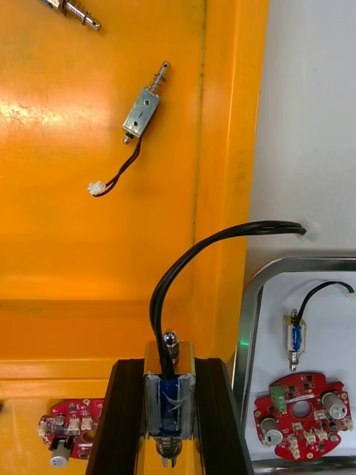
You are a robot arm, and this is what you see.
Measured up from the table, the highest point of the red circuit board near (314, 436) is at 1.7 centimetres.
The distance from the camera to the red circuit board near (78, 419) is 25.6 centimetres.
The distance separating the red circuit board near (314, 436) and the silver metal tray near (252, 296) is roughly 17.5 centimetres.
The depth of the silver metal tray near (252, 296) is 21.7 centimetres.
